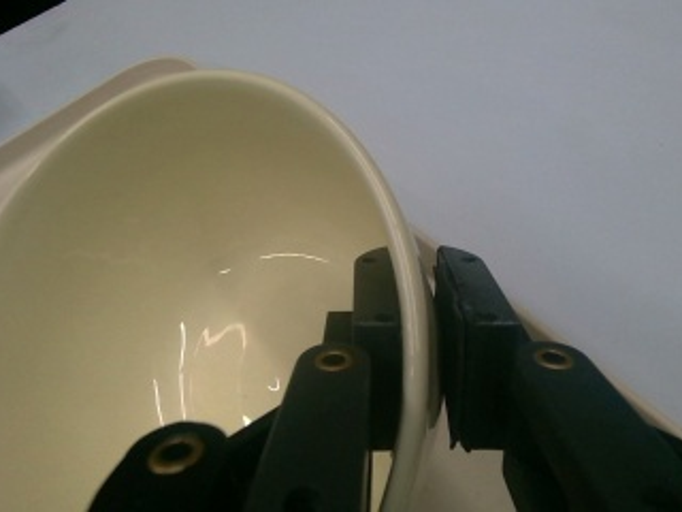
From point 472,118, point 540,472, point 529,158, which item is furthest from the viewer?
point 472,118

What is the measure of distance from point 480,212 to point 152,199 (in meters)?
0.128

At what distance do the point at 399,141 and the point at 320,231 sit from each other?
81 millimetres

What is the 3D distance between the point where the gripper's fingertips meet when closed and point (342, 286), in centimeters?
5.8

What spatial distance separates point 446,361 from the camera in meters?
0.081

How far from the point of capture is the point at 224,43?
30.7 centimetres

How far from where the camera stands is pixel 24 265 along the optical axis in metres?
0.160

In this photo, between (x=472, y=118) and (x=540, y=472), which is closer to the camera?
(x=540, y=472)

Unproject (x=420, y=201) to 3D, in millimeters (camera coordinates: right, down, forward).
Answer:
(35, -24, 200)

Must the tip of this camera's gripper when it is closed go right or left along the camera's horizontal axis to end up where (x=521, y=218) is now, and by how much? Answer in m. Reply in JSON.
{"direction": "right", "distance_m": 0.057}

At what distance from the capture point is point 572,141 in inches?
7.83

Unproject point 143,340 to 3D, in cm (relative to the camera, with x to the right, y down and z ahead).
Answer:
(-7.3, 3.1, 17.8)

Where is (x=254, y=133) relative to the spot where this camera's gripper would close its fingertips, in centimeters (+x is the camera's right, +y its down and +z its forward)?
(-4.3, -4.6, 3.2)

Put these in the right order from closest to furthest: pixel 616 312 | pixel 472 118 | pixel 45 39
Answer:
pixel 616 312 → pixel 472 118 → pixel 45 39

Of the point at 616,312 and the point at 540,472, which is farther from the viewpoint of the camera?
the point at 616,312

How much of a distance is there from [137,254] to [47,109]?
0.668ft

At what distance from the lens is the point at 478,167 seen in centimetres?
20.3

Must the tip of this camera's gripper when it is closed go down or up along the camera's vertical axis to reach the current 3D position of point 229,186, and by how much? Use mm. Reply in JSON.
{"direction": "up", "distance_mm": 33}

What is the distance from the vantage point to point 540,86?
8.71 inches

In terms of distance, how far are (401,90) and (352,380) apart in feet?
0.678

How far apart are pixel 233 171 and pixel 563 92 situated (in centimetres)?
16.1

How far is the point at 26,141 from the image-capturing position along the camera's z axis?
0.918 ft

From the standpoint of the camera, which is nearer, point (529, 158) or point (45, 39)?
point (529, 158)

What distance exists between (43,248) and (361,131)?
0.144 m

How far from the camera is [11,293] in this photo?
15.7cm

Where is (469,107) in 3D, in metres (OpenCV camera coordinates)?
(0.064, -0.073, 0.224)

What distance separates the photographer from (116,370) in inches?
6.81
